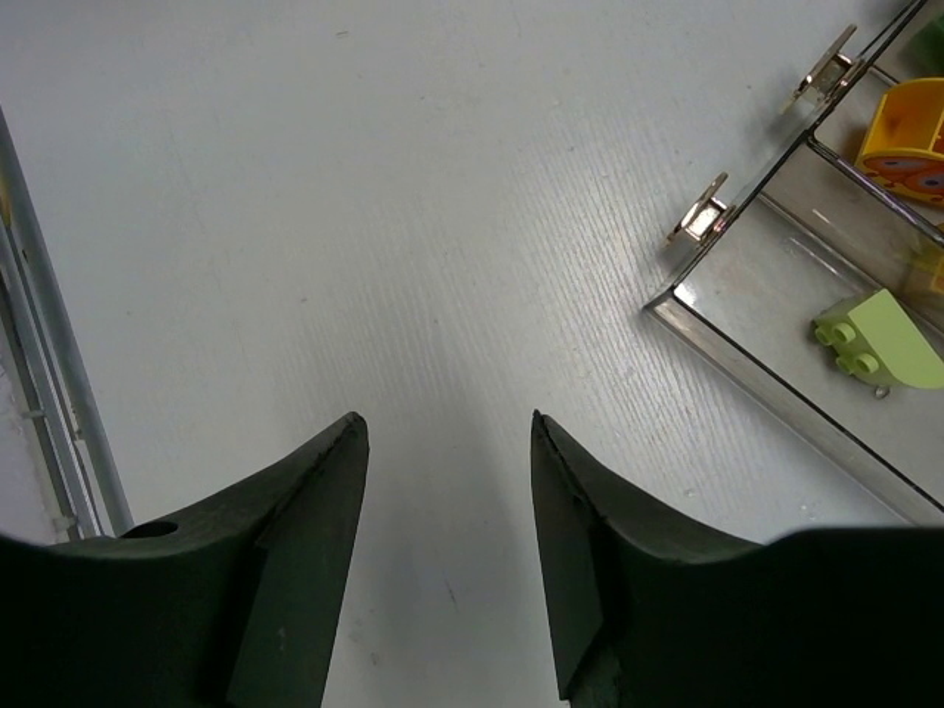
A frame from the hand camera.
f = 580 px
Is the pale yellow-green lego located at (873, 335) less than 3.9 inches away from the gripper tips or not?
Nope
